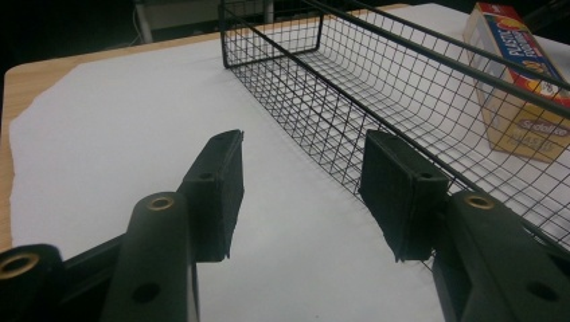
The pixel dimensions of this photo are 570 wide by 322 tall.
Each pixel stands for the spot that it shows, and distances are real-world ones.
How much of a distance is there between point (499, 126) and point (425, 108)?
7.7cm

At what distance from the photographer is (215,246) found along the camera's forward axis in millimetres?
84

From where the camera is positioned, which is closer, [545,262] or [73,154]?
[545,262]

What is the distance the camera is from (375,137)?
0.329 feet

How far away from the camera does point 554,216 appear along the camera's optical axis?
0.737 ft

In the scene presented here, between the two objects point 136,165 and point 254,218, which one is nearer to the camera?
point 254,218

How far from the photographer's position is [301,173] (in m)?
0.244

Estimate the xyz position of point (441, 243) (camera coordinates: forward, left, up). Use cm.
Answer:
(7.7, -4.2, -2.2)

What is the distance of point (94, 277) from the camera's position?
0.063 meters

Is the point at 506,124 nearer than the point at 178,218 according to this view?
No

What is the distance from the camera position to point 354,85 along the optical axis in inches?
14.20

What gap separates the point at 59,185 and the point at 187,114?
12.4cm

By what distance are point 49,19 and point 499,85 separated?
2.013 m

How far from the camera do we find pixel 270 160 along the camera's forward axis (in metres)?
0.254

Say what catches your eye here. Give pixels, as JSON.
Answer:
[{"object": "basket", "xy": [377, 74]}, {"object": "box", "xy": [516, 74]}]

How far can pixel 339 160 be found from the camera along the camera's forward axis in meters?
0.259

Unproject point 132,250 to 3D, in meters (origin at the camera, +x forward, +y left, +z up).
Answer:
(0.059, 0.031, -0.018)

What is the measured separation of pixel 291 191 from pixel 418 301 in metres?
0.111
